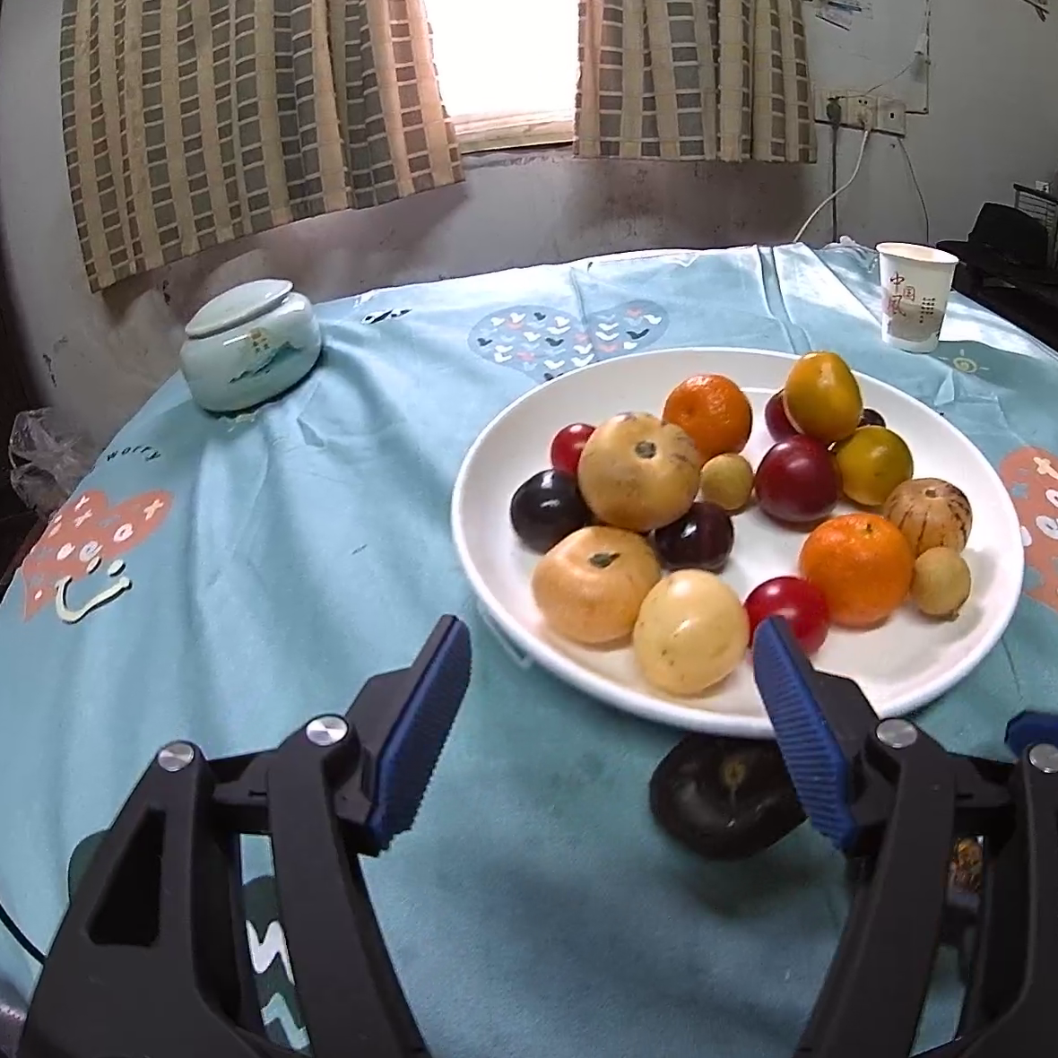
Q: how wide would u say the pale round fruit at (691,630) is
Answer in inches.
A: 1.5 inches
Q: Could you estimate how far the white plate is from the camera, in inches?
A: 6.9 inches
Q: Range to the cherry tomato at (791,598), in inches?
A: 6.9 inches
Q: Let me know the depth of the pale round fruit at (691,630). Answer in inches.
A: 6.4 inches
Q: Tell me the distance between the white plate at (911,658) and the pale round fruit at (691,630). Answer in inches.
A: 3.6 inches
